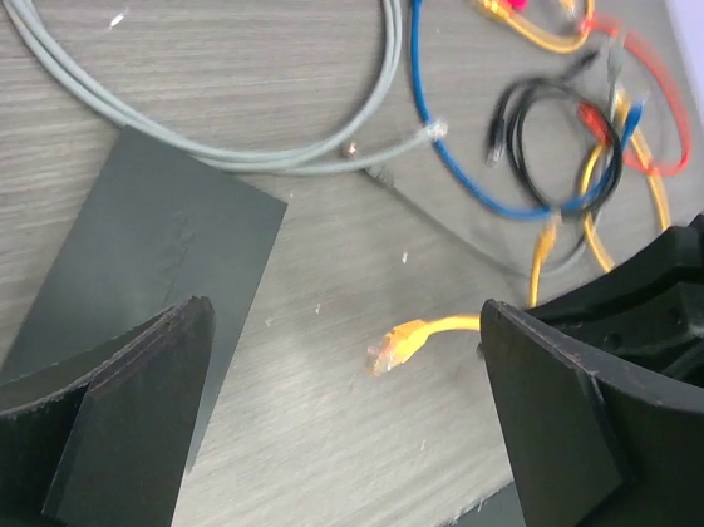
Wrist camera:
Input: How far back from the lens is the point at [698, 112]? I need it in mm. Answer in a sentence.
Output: The z-distance from the camera to the point at [698, 112] is 621 mm.
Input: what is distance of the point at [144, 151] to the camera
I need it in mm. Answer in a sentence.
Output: The estimated depth of the point at [144, 151] from the camera is 264 mm.
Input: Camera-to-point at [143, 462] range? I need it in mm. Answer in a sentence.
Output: The distance between the lens and the point at [143, 462] is 103 mm.
